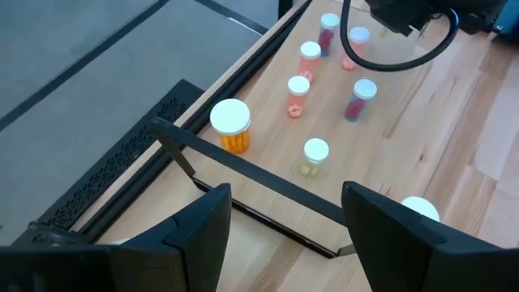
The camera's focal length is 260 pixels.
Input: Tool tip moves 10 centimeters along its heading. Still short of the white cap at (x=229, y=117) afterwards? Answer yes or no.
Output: Yes.
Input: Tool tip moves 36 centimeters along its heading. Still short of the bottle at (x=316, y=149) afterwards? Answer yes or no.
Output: No.
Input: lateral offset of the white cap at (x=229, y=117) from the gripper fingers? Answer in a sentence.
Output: It's 4.7 centimeters to the left.
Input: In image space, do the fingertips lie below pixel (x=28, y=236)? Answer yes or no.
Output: No.
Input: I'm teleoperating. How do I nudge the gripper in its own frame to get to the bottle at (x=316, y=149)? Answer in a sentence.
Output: Move the gripper 4.8 centimeters to the right, 4.2 centimeters down and 17.0 centimeters forward.
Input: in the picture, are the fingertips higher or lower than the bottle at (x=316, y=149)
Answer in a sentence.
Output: The fingertips are lower in the picture.
